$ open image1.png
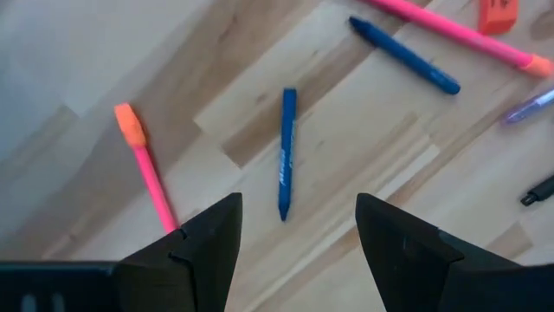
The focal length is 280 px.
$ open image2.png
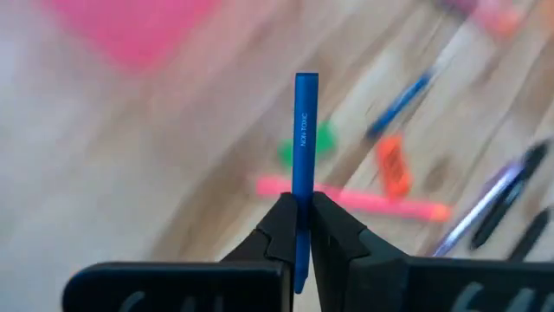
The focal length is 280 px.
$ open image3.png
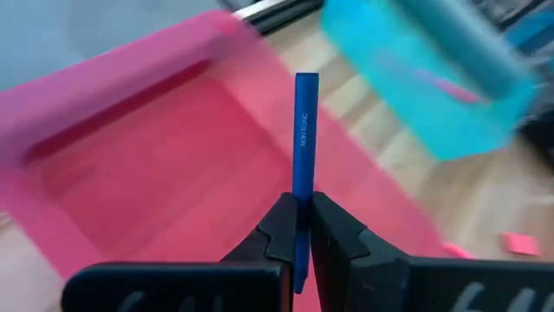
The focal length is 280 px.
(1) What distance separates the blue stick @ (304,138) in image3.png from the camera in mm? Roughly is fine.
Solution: 92 mm
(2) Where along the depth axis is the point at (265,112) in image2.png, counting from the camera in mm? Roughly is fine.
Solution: 211 mm
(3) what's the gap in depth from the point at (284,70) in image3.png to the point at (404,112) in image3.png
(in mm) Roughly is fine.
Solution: 110 mm
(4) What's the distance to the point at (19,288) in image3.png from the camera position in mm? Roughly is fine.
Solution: 167 mm
